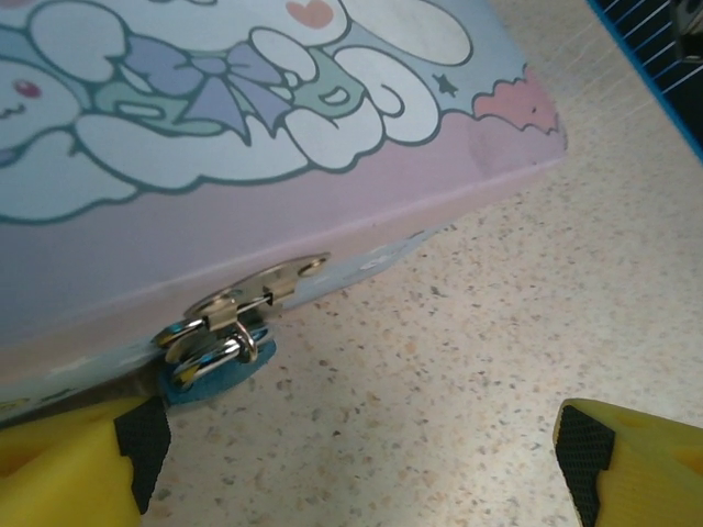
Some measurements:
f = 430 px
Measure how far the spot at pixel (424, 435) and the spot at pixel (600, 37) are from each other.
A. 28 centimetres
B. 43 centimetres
B.
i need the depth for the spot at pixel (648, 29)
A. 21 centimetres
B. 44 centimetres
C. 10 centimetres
B.
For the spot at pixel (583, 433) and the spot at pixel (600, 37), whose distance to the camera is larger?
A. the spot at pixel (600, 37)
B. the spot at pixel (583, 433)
A.
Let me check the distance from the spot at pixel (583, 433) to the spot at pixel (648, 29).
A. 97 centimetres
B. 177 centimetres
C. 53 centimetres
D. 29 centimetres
C.
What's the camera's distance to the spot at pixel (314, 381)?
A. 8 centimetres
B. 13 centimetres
B.
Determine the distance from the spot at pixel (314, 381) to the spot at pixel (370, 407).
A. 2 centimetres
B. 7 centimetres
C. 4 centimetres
A.
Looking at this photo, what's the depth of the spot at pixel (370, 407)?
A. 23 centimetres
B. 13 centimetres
B.
